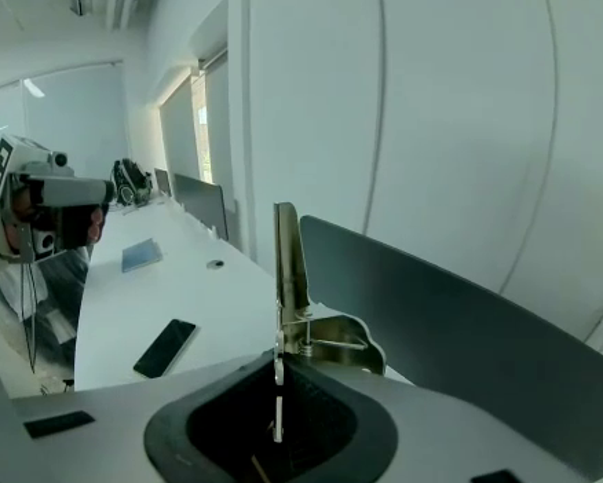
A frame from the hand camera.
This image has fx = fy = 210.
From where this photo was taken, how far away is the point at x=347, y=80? 39.3 cm or so.
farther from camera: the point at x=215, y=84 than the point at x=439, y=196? Yes.
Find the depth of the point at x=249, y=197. The camera is 77.6 cm from the point at x=249, y=197.
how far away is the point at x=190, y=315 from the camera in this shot Somewhere near 47.2 cm.
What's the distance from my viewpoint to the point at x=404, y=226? Close to 41.7 cm.
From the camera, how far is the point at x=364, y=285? I'd say 37.9 cm.
